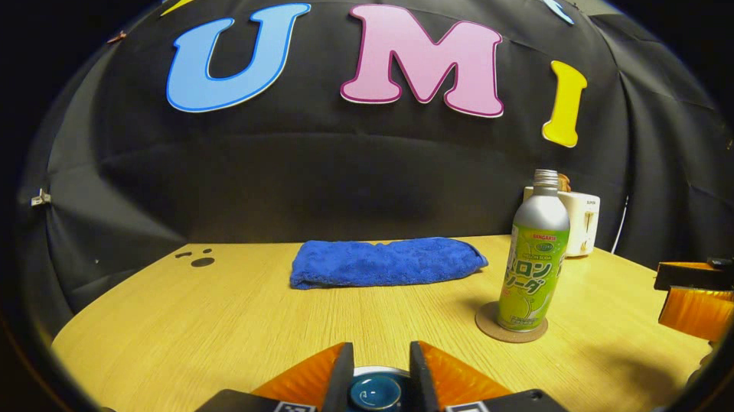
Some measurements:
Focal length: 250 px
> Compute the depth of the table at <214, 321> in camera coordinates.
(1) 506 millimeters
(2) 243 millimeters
(2) 243 millimeters
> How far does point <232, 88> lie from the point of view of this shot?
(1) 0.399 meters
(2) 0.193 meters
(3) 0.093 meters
(1) 0.399 meters
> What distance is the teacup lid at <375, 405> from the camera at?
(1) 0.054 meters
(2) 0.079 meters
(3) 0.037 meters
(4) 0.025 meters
(2) 0.079 meters
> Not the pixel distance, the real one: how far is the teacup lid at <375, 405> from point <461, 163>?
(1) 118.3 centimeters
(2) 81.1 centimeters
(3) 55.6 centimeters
(3) 55.6 centimeters
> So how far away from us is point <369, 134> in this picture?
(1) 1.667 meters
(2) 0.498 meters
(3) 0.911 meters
(2) 0.498 meters
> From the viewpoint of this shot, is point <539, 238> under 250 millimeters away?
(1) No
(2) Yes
(2) Yes
